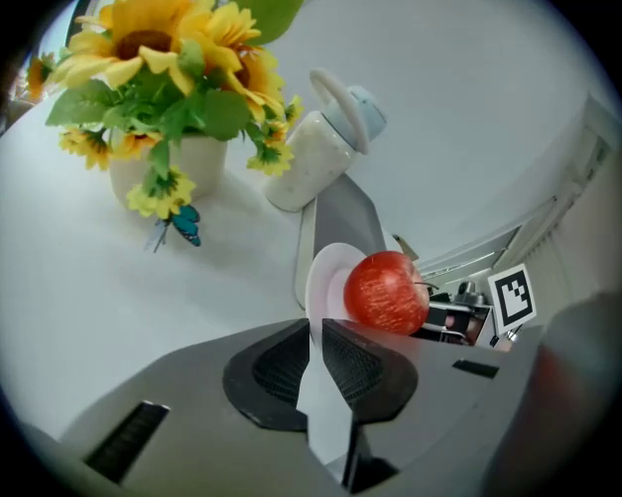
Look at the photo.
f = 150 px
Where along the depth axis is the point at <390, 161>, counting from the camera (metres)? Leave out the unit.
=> 0.469
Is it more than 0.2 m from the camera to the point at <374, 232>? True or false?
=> true
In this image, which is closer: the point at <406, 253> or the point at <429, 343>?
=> point at <429, 343>
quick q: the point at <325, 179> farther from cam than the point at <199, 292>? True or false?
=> true
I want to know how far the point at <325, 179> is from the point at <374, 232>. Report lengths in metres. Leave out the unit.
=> 0.283
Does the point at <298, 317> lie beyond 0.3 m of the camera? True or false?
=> false
